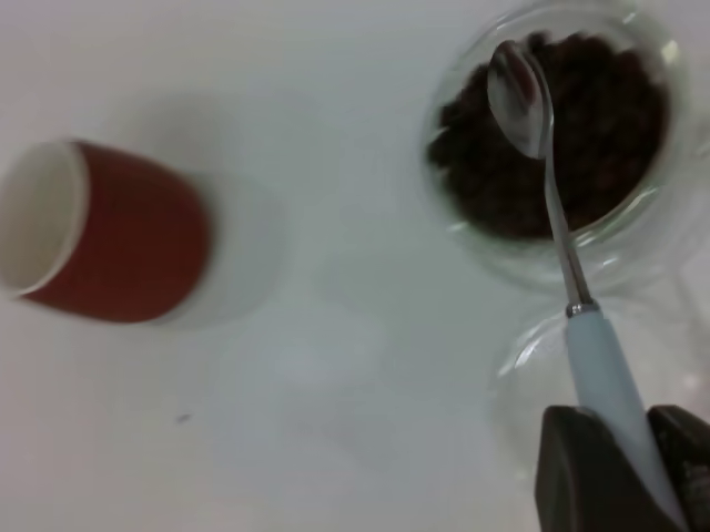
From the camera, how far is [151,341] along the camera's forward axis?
1.293 feet

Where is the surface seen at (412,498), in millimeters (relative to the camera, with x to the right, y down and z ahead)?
(28, 100, 301)

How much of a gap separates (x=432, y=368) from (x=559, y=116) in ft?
0.423

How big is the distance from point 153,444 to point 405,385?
0.518ft

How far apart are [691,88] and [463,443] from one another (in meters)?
0.173

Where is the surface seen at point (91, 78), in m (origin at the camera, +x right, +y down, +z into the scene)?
(-0.176, -0.133, 0.465)

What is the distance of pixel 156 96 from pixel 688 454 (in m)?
0.390

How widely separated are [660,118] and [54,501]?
0.385m

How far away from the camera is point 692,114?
269 millimetres

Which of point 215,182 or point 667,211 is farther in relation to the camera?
point 215,182

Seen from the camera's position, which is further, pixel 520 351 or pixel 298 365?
pixel 298 365

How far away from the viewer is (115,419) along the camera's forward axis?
0.397m

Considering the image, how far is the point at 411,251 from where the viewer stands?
1.054 feet

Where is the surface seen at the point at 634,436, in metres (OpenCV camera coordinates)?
(0.049, 0.028, 0.116)

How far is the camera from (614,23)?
228mm

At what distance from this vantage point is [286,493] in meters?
0.332

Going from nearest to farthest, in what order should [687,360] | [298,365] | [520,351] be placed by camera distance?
[687,360], [520,351], [298,365]

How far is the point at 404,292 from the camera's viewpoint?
31.9 centimetres

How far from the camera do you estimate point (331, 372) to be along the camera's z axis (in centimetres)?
33.2

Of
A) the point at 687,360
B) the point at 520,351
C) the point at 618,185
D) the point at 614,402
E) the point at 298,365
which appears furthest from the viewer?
the point at 298,365

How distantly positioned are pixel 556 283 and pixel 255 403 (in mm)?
163

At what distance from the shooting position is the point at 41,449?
0.423 meters
